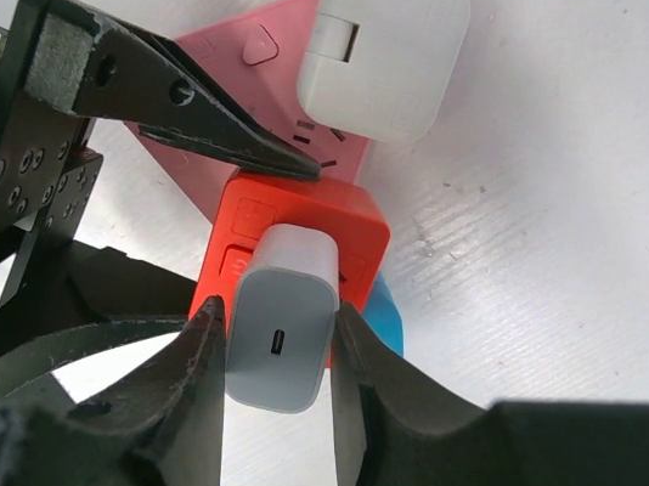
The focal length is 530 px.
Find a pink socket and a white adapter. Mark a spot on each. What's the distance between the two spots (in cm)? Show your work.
Pink socket: pixel (257, 60), depth ≈ 21.3 cm
White adapter: pixel (384, 41), depth ≈ 20.3 cm
Offset across the image ≈ 5.0 cm
Depth offset = 21.3 − 20.3 = 1.0 cm
Distance = √(offset across the image² + depth offset²) = √(5.0² + 1.0²) = 5.1 cm
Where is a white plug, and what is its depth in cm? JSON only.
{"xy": [281, 339], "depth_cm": 14.0}
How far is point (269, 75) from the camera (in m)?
0.21
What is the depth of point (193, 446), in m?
0.08
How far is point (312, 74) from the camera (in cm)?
20.7
